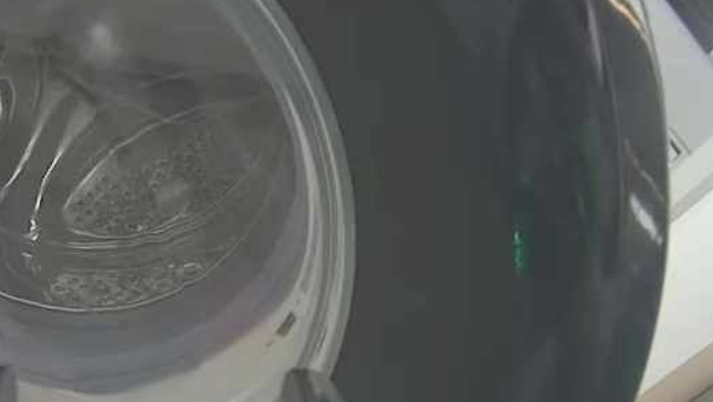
Need depth of the spot at (347, 295) from the camera. Give it in inches. Digits only. 8.3
How far apart are the spot at (443, 66) and the spot at (299, 40) in real space, point to point, in inches? Digits only. 1.6
What depth does the camera see the spot at (328, 99) at, in inches? Digits only. 7.9
Measure how far the spot at (346, 309) and the spot at (87, 7) are from each other. Give it in inches. Digits only. 4.9
distance from camera to the spot at (299, 40), in inches? Digits only. 7.7
Tell me the distance from the camera to the spot at (346, 309). Give it in inches. Digits only. 8.3
